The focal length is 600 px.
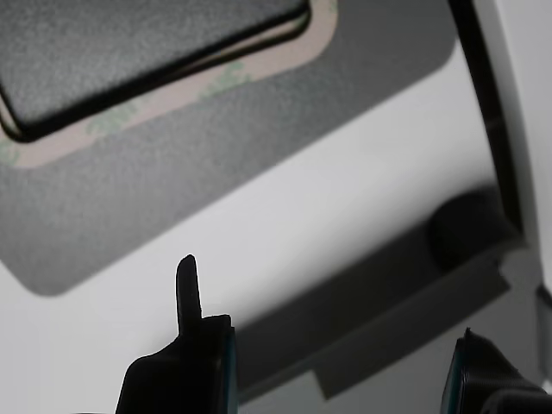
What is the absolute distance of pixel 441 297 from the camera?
296mm

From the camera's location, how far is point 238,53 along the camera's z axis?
238 millimetres

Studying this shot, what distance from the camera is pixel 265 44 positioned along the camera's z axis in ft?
0.784

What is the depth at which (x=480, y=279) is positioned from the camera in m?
0.296

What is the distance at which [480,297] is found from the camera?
0.960ft

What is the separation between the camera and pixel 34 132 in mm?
228

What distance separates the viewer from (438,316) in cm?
29.2
